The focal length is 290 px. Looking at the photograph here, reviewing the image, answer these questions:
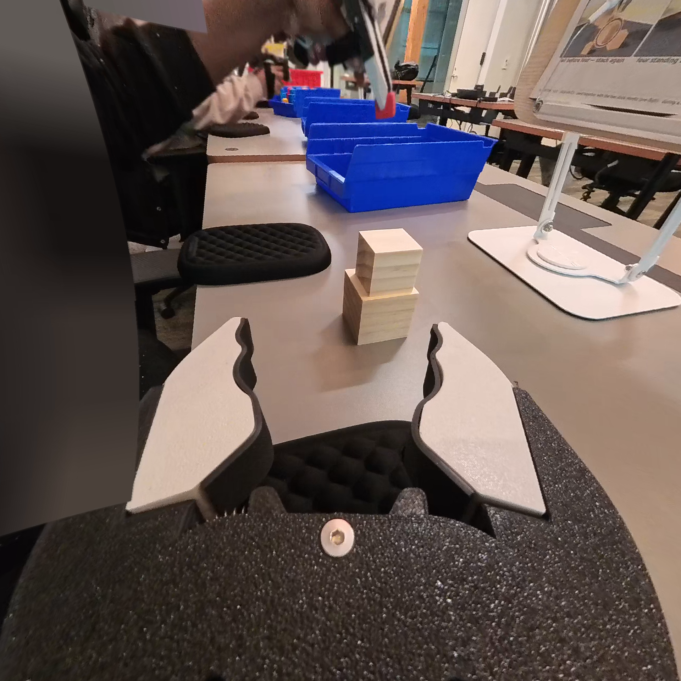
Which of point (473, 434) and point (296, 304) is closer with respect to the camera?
point (473, 434)

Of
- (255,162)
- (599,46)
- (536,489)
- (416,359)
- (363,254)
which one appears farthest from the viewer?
(255,162)

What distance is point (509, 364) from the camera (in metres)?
0.253

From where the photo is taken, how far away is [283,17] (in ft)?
1.144

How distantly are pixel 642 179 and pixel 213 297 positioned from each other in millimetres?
1941

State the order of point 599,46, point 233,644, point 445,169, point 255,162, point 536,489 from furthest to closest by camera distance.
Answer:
point 255,162 → point 445,169 → point 599,46 → point 536,489 → point 233,644

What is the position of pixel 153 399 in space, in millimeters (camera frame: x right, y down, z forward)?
(-53, 17, 82)

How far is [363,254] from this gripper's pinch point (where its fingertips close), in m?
0.105

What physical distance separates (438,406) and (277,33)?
51.8 centimetres

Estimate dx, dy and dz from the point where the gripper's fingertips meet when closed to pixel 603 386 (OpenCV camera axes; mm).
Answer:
(220, 48, 96)

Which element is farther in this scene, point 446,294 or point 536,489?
point 446,294

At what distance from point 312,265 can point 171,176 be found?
90.7 centimetres

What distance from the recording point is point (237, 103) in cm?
102.6

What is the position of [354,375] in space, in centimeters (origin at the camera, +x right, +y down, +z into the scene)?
(1.2, 2.9, 23.6)

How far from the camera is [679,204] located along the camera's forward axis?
0.278 meters

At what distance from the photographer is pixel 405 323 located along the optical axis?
260 mm

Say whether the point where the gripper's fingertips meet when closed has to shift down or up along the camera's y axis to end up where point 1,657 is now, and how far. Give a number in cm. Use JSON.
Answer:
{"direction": "down", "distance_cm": 5.4}

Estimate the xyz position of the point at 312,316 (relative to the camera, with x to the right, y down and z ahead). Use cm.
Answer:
(-2.9, -2.4, 29.0)

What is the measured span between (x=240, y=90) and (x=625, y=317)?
135.5 cm

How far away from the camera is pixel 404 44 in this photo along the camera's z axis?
456.9cm

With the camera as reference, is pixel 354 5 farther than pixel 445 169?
No

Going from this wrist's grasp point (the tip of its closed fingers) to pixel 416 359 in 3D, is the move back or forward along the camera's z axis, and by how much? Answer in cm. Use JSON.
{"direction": "forward", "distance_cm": 11.0}

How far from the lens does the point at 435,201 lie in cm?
55.2

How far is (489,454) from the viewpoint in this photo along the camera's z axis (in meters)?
0.068

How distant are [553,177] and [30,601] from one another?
21.21 inches

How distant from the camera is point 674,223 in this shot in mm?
288

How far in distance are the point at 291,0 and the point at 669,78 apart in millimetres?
392
